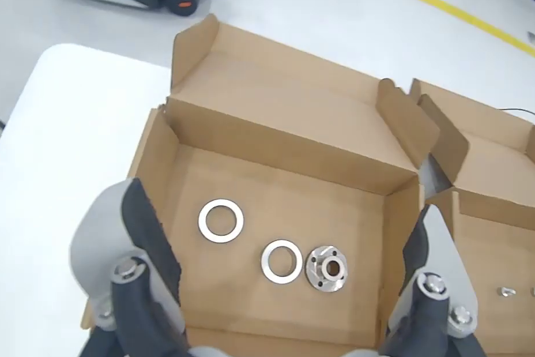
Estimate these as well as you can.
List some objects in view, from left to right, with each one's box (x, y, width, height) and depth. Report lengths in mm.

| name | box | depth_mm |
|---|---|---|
| small metal bolt | [115, 257, 23, 22] | 78 |
| small metal bolt | [424, 273, 22, 21] | 86 |
| small metal bolt | [450, 305, 23, 21] | 80 |

